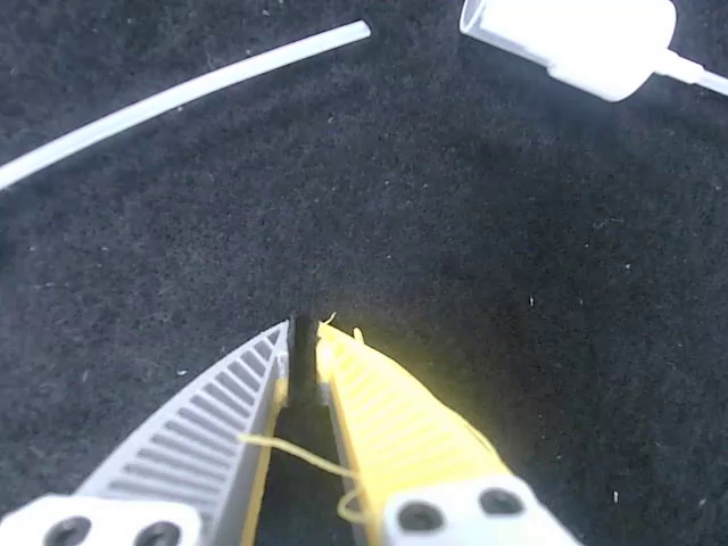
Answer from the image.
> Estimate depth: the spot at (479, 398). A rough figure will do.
In this image, the depth of the spot at (479, 398) is roughly 0.13 m.
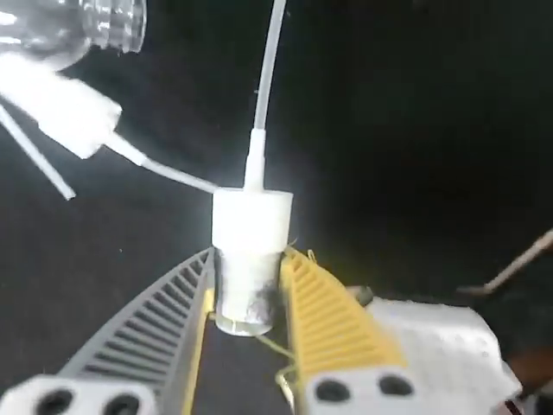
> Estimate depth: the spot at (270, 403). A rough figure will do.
In this image, the depth of the spot at (270, 403) is roughly 0.22 m.
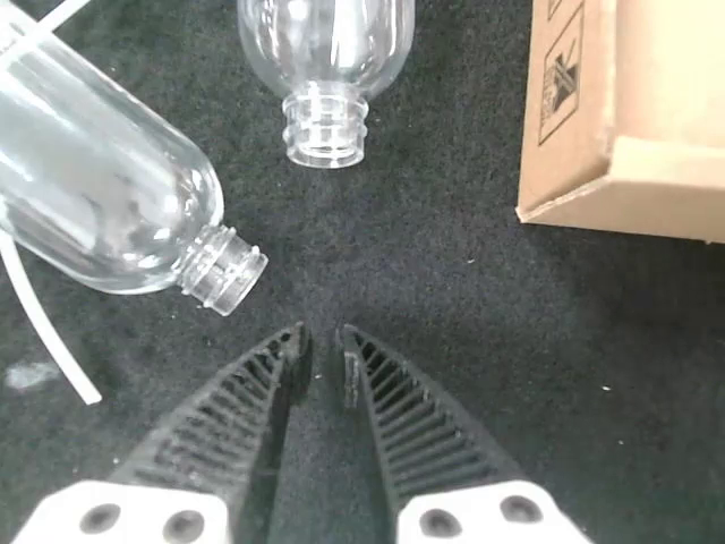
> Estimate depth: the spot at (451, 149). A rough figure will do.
In this image, the depth of the spot at (451, 149) is roughly 0.16 m.
